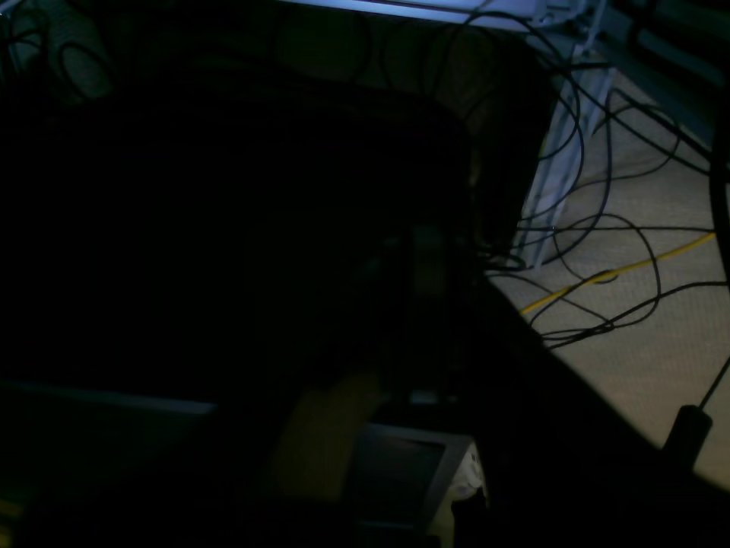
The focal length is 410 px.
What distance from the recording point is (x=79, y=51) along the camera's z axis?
2.169ft

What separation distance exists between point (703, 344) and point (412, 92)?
71.1 cm

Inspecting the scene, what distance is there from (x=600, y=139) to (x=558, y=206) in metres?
0.11

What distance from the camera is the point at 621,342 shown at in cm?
74.6

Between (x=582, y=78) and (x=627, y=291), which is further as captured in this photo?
(x=627, y=291)

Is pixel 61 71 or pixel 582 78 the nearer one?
pixel 582 78

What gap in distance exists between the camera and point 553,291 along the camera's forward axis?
71.2cm

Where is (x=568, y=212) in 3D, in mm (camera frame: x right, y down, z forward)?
(326, -98, 624)

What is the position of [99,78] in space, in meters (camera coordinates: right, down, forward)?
(-0.394, -0.294, 0.680)

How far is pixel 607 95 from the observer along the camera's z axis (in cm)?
49.0

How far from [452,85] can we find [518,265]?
0.30 m

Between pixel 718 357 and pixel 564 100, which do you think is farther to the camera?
pixel 718 357

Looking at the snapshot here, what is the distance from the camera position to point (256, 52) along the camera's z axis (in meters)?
0.60

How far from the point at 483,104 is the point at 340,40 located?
21.1cm

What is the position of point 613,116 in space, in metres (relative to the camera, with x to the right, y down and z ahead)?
(0.340, -0.217, 0.526)

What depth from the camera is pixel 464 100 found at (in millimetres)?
566

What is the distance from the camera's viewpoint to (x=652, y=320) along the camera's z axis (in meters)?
0.71

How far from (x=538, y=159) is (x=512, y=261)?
0.18m

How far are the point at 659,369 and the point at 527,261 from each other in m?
0.40

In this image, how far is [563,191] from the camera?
22.66 inches

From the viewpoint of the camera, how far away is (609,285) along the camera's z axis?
2.220ft
